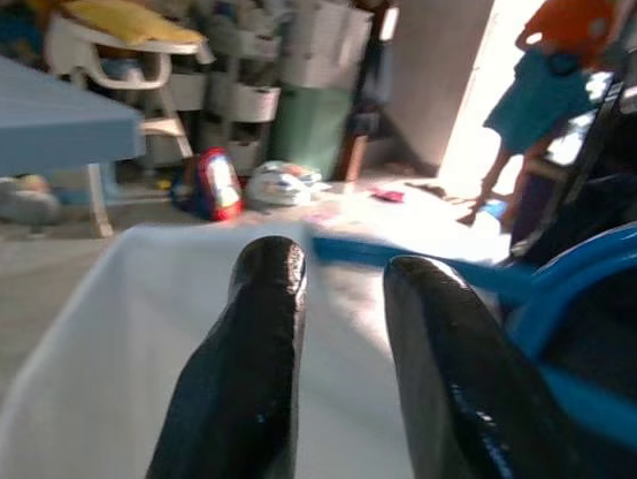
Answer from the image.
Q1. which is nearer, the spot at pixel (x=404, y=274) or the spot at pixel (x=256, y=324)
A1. The spot at pixel (x=256, y=324)

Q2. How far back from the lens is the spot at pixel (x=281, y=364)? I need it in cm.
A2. 6.1 cm

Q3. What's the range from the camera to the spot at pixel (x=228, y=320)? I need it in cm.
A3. 6.8 cm

